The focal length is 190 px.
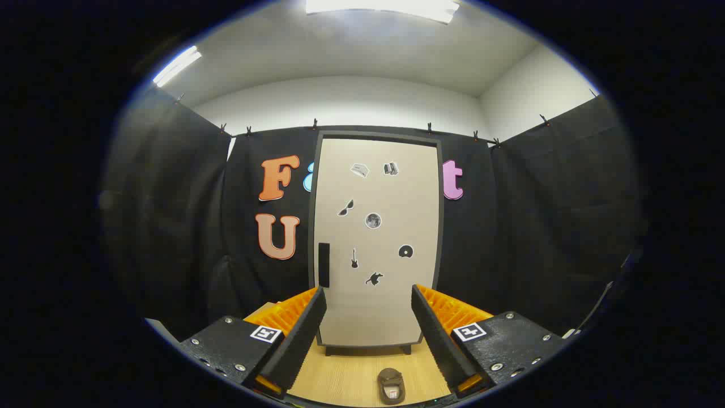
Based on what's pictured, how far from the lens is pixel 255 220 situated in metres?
1.010

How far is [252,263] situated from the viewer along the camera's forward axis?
38.71 inches

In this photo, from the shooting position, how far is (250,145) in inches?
42.21

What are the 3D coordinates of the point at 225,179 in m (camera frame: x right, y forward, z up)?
(-1.031, 1.028, 0.260)

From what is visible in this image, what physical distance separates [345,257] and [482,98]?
2084mm

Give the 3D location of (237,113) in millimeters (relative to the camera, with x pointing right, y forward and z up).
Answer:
(-1269, 1202, 1085)

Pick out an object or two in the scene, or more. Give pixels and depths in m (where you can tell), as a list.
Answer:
- door [378,306]: 0.502 m
- wooden floor [345,377]
- cabinet [376,243]: 0.503 m

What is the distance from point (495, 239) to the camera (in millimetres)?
1002

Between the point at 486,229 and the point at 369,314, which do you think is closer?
the point at 369,314

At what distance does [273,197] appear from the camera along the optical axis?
1018mm

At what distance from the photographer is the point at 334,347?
0.537 meters

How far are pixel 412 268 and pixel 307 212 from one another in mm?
702

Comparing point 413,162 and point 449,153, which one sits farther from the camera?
point 449,153

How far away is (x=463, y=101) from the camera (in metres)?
1.326

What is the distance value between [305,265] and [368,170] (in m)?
0.753

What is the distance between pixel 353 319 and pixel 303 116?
150.5cm

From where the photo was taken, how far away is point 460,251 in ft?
3.435
